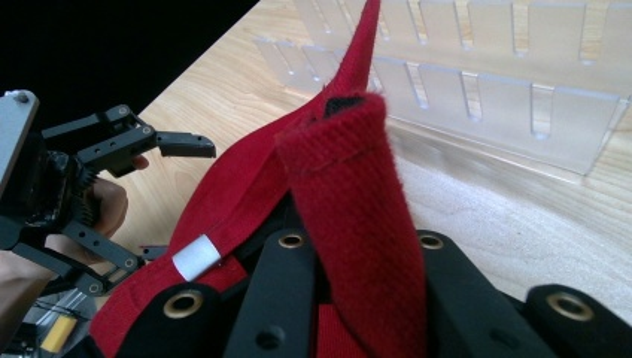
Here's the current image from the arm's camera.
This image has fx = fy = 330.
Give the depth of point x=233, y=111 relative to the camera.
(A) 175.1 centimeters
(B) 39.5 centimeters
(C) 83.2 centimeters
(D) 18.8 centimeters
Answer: (B) 39.5 centimeters
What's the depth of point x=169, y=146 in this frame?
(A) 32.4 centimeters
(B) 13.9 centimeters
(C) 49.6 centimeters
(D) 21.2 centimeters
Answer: (D) 21.2 centimeters
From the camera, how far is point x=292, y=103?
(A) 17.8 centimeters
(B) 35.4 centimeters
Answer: (B) 35.4 centimeters
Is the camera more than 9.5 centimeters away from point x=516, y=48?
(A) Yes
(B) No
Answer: (A) Yes
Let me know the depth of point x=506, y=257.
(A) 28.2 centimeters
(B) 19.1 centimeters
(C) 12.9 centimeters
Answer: (B) 19.1 centimeters
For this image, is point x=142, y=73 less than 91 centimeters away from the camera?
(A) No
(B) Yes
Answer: (B) Yes
